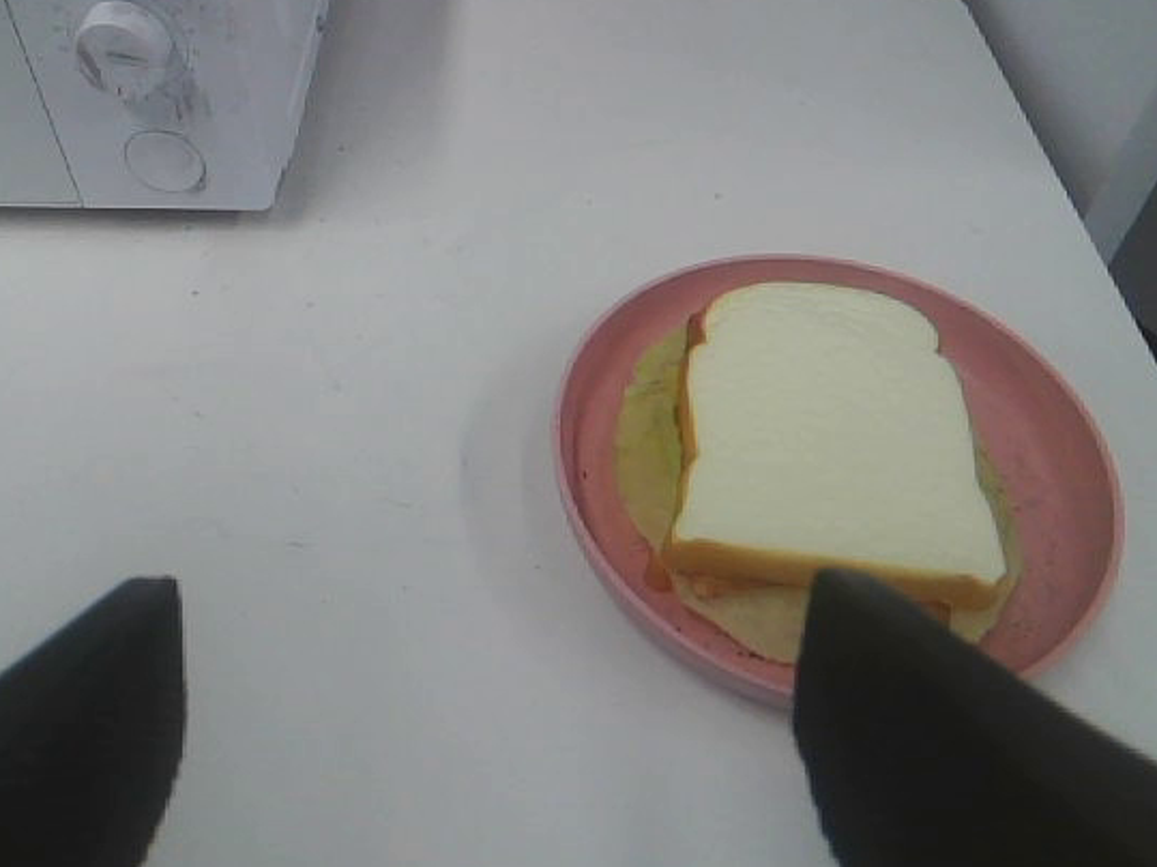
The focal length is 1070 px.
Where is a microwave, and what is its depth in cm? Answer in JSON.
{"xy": [11, 50], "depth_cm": 45.5}
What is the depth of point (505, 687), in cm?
36.1
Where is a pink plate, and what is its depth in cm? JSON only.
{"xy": [1042, 441], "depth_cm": 42.3}
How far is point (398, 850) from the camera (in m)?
0.326
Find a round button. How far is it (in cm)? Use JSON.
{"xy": [164, 162], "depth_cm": 49.6}
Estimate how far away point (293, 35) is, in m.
0.540
